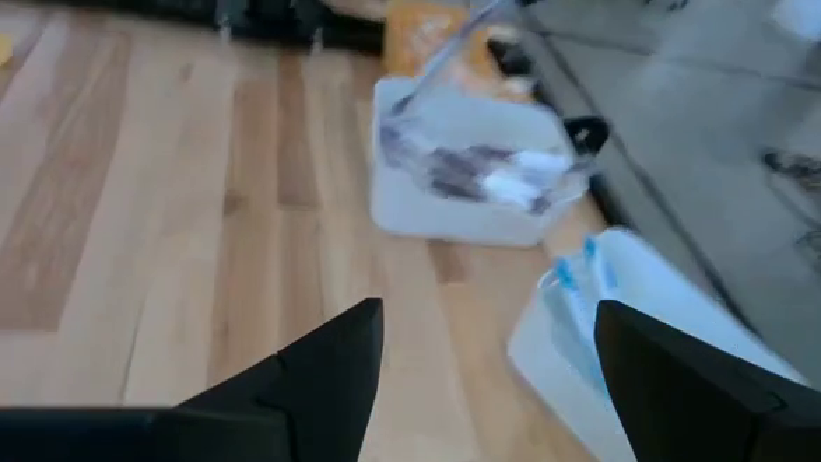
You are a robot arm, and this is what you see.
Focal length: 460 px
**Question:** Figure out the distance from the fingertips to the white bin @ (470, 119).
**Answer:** roughly 40.0 cm

